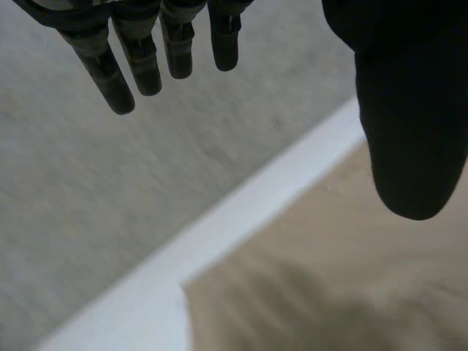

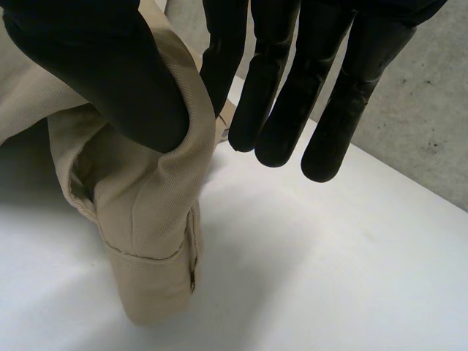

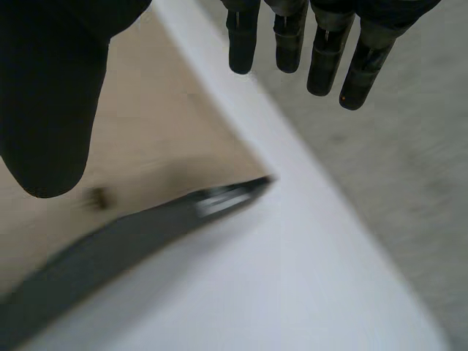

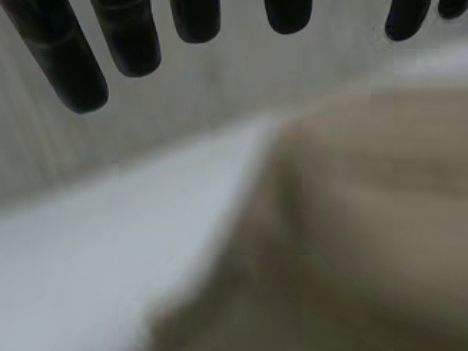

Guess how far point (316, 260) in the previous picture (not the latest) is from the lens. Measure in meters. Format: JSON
{"answer_m": 0.453}
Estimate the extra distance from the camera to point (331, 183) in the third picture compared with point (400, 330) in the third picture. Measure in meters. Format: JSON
{"answer_m": 0.136}
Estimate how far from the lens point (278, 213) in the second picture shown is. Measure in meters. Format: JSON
{"answer_m": 0.377}
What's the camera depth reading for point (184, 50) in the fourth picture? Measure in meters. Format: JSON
{"answer_m": 0.668}
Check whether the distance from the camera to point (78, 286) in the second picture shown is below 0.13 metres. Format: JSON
{"answer": false}
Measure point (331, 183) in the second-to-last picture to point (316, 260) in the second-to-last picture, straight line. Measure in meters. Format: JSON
{"answer_m": 0.222}
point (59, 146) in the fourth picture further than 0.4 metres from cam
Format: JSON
{"answer": true}
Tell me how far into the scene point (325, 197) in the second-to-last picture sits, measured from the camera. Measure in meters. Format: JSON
{"answer_m": 0.581}
